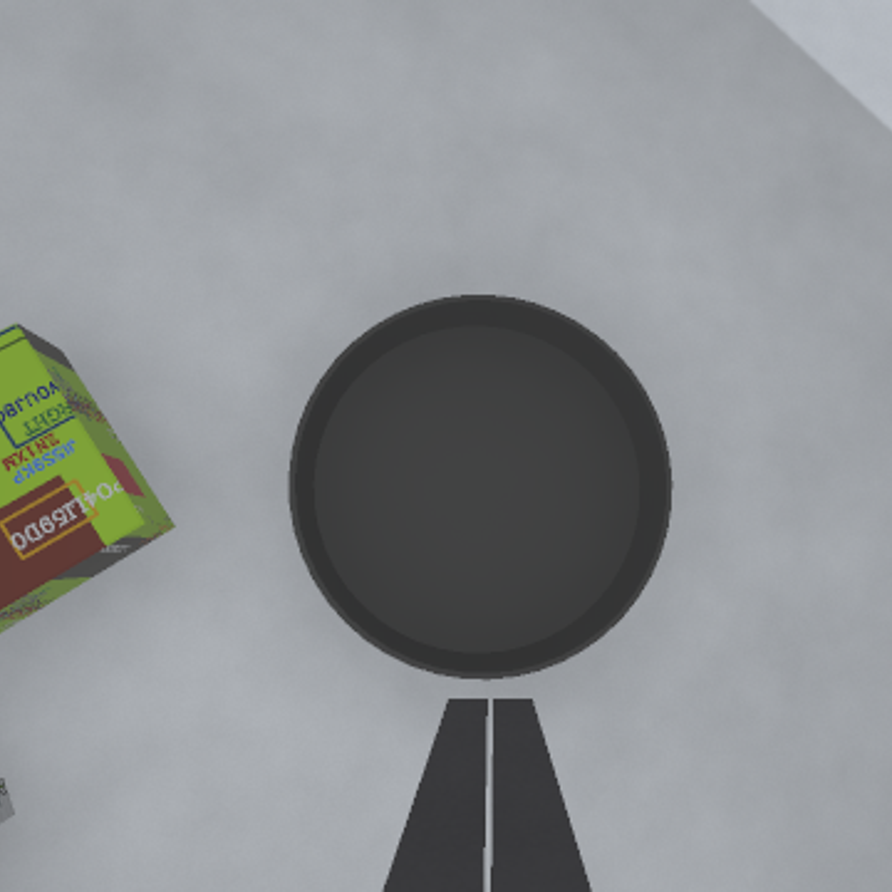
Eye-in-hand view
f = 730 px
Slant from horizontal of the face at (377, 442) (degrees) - 0°
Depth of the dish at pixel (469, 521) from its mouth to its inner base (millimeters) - 15 mm
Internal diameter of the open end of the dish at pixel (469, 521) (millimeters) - 119 mm
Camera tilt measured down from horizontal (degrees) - 81°
